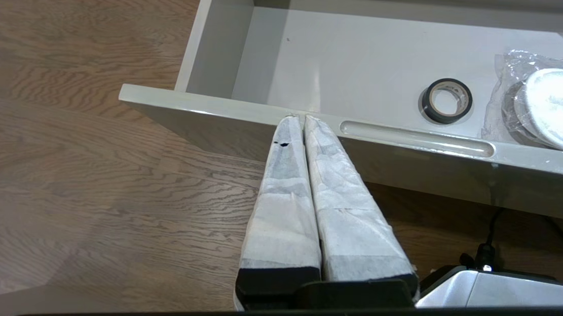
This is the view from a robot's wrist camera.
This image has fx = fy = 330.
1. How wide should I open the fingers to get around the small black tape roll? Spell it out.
three inches
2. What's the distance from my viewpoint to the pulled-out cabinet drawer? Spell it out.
twenty-one inches
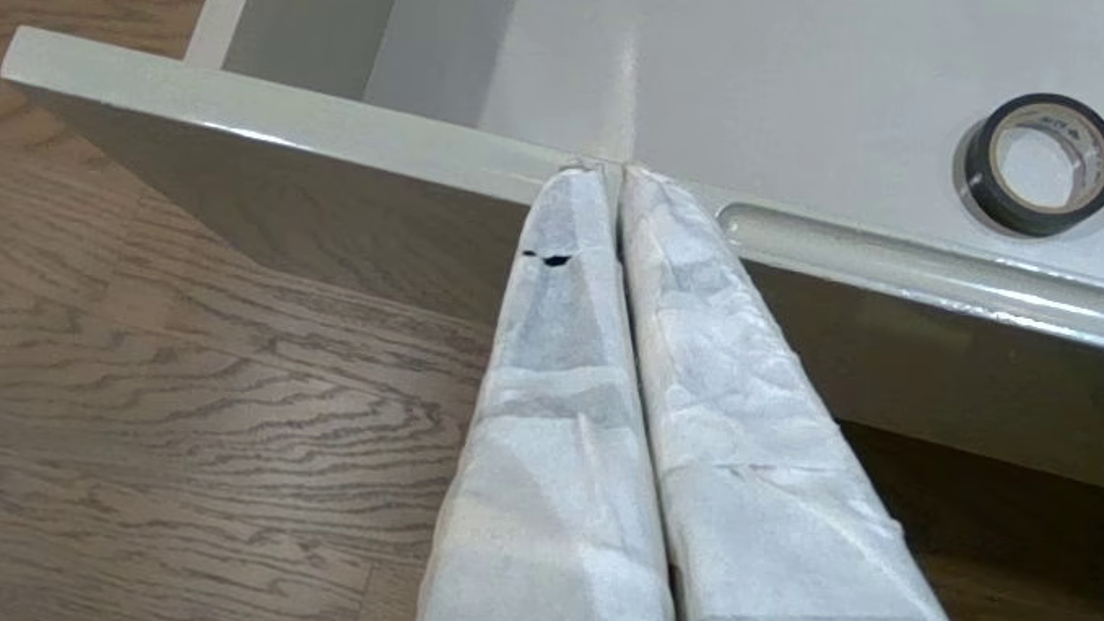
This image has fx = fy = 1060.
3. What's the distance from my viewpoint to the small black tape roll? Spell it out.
nineteen inches
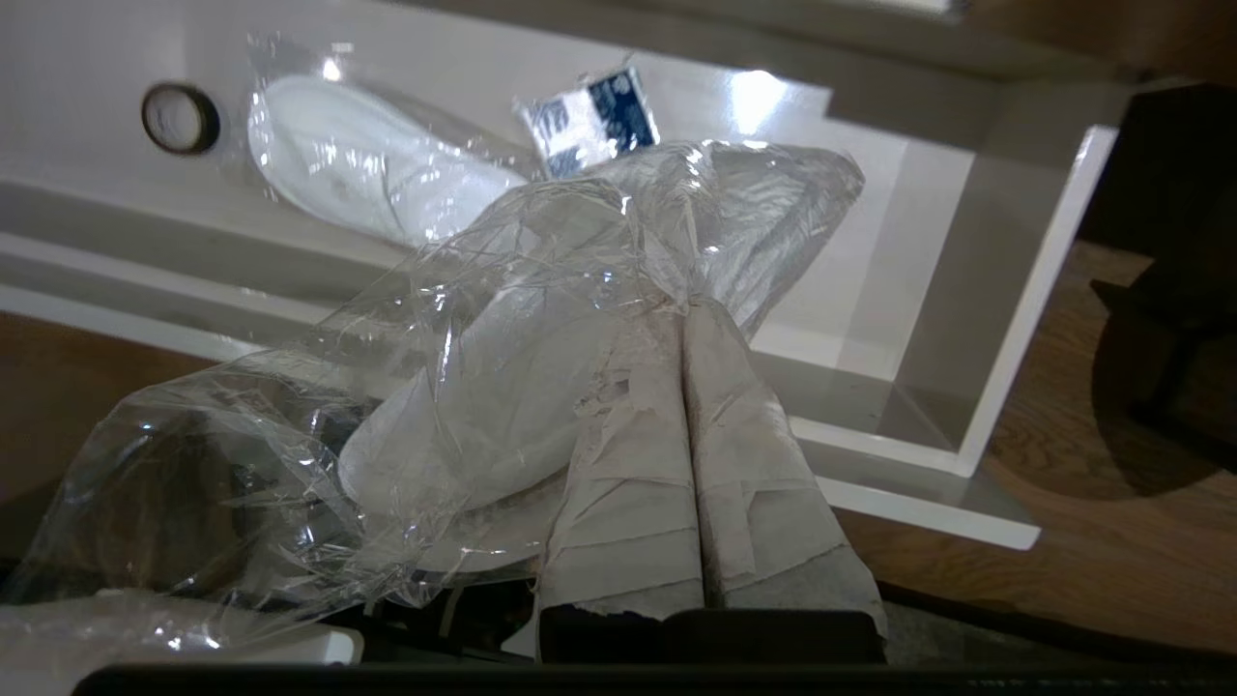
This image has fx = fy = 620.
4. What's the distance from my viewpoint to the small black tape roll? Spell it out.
twenty-three inches
